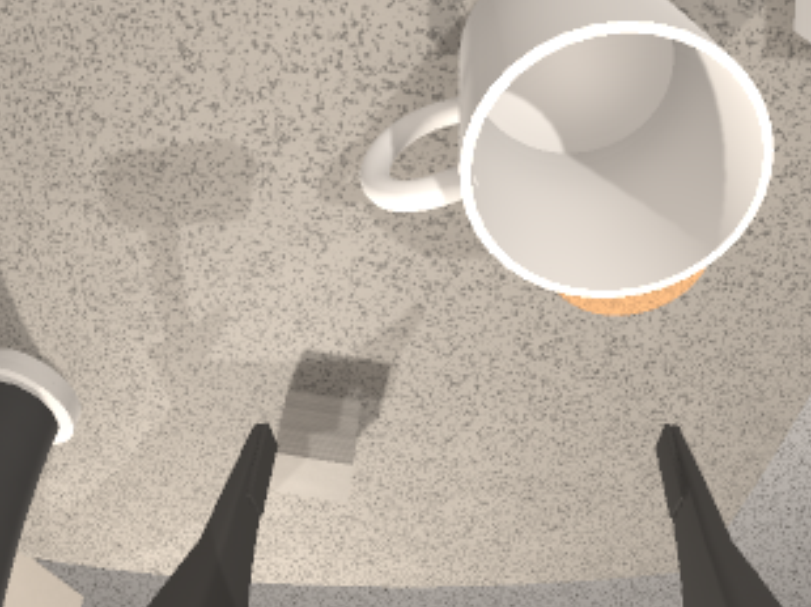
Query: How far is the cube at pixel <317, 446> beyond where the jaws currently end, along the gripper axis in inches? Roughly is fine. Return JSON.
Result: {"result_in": 4}
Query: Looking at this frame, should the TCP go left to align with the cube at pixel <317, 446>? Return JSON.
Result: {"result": true}
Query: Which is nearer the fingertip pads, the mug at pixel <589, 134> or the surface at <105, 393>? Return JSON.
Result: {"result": "mug at pixel <589, 134>"}
